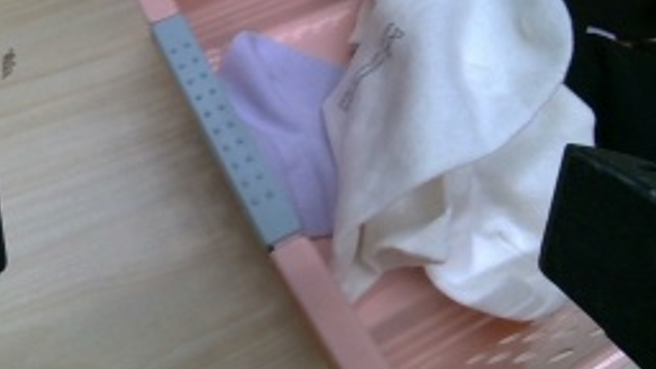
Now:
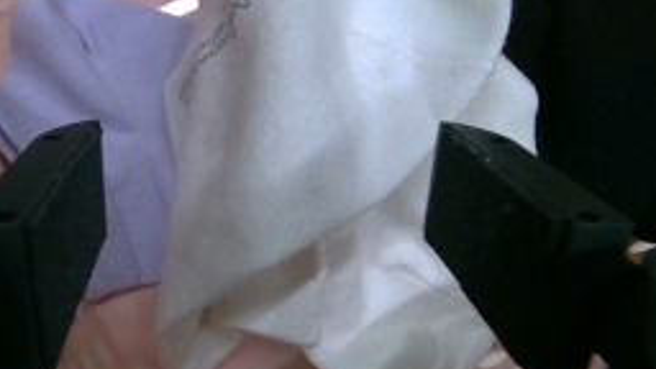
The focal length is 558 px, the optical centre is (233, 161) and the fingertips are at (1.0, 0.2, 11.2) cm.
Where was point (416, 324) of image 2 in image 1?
[512, 273]
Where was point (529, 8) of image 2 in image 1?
[583, 64]
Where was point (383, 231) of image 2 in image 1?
[483, 207]
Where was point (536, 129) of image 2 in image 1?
[595, 137]
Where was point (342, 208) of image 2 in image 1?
[468, 151]
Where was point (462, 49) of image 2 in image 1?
[541, 70]
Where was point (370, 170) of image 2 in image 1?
[484, 134]
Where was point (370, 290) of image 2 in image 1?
[476, 251]
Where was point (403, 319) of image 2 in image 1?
[502, 271]
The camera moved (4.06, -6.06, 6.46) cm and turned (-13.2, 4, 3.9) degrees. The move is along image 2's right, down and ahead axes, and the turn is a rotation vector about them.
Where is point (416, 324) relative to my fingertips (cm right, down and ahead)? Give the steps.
In image 1: (512, 273)
Lens distortion: small
Without the rotation = (512, 273) rotated by (13.2, -4, -3.9) degrees = (463, 125)
Parallax in y = 125 - 324 = -199 px
Pixels from centre = 125 - 161 = -36 px
Depth = (focal length · move down - pixels from centre · move ahead) / parallax = (558 · (-6.06) - (-36) · 6.46) / (-199) = (-3381.48 - (-232.56)) / (-199) = -3148.92 / (-199) = 15.8 cm
Right of the camera = (x - centre x) · depth / focal length = (416 - 233) · 15.8 / 558 = 5.2 cm
Down from the camera = (y - centre y) · depth / focal length = (324 - 161) · 15.8 / 558 = 4.6 cm
Offset = (right, down, depth) - fingertips = (5.2, 4.6, 15.8) - (1.0, 0.2, 11.2) = (4.2, 4.4, 4.6) cm
Would closing now pinch that exact spot? no
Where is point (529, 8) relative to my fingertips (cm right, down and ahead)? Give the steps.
In image 1: (583, 64)
Lens distortion: small
Without the rotation = (583, 64) rotated by (13.2, -4, -3.9) degrees = (542, -93)
Parallax in y = -93 - 8 = -101 px
Pixels from centre = -93 - 161 = -254 px
Depth = (focal length · move down - pixels from centre · move ahead) / parallax = (558 · (-6.06) - (-254) · 6.46) / (-101) = (-3381.48 - (-1640.84)) / (-101) = -1740.64 / (-101) = 17.2 cm
Right of the camera = (x - centre x) · depth / focal length = (529 - 233) · 17.2 / 558 = 9.1 cm
Down from the camera = (y - centre y) · depth / focal length = (8 - 161) · 17.2 / 558 = -4.7 cm
Offset = (right, down, depth) - fingertips = (9.1, -4.7, 17.2) - (1.0, 0.2, 11.2) = (8.1, -4.9, 6.0) cm
Would closing now pinch that exact spot? no
